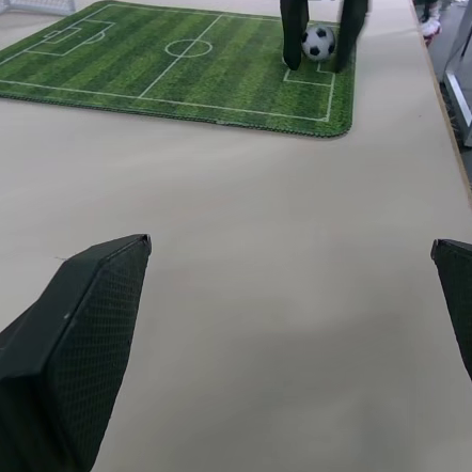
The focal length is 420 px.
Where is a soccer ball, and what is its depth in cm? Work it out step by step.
Position in the image: (318, 42)
Edge pixels: (318, 26), (318, 61)
Apparent span = 61 - 26 = 35 px
Actual span ~ 2.1 cm
Depth = focal length * actual span / apparent span = 420 * 2.1 / 35 = 25.2 cm
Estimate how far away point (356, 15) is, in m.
0.252
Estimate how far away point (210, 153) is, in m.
0.195
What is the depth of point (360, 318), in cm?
12.6
